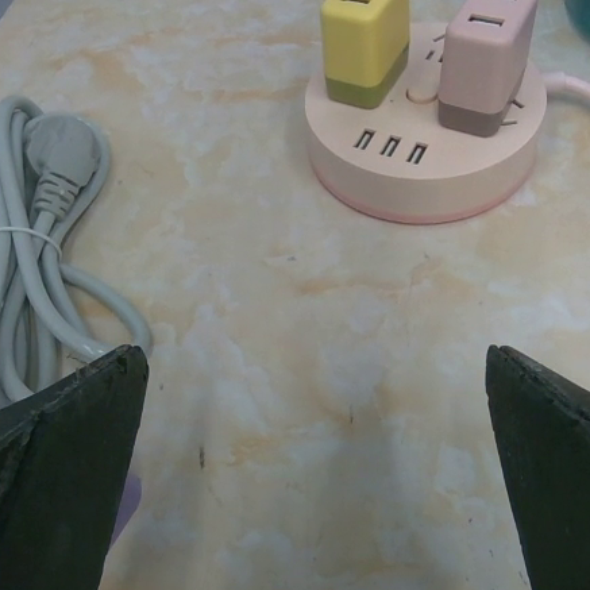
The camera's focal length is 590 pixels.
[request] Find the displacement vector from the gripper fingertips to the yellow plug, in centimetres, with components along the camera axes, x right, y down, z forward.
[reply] (2.0, -12.5, 7.8)
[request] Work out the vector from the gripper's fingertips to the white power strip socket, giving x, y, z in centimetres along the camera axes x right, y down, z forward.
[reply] (4.0, -6.5, 8.9)
